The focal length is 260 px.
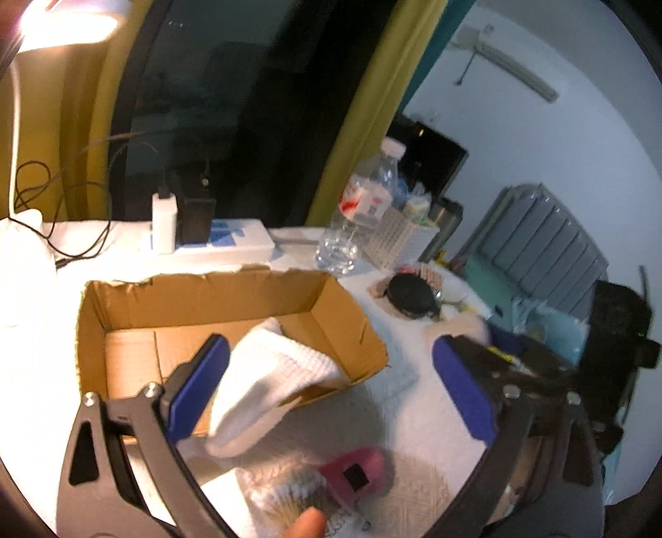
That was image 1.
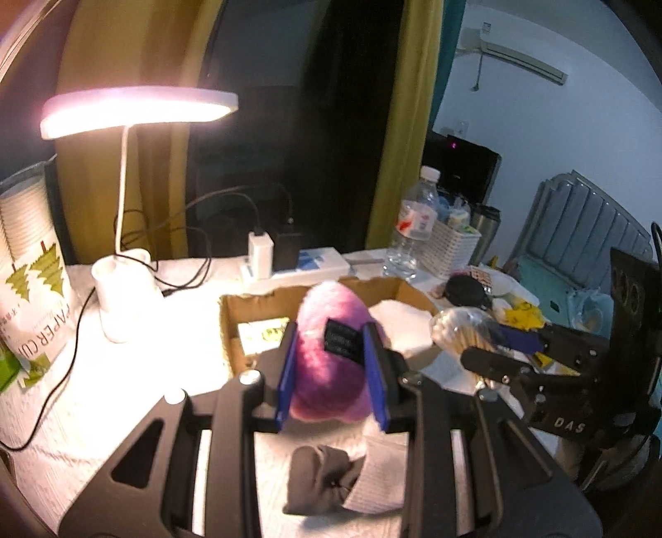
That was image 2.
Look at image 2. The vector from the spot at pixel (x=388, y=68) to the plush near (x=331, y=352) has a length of 112 centimeters.
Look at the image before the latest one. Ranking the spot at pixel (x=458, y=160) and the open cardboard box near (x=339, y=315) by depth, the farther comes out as the spot at pixel (x=458, y=160).
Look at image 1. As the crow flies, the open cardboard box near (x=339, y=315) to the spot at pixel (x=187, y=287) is 17 centimeters.
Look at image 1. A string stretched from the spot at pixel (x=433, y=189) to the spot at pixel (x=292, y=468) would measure 181 centimeters.
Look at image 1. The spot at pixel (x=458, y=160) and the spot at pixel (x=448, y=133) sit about 38 centimeters from each other.
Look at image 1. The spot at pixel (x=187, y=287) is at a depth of 20 centimeters.
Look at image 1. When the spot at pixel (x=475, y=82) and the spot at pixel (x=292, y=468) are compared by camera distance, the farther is the spot at pixel (x=475, y=82).
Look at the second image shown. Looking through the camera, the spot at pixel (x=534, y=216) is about 152 centimeters away.
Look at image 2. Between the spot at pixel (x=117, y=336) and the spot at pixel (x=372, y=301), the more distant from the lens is the spot at pixel (x=372, y=301).
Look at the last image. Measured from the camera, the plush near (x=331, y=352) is 10 centimeters away.
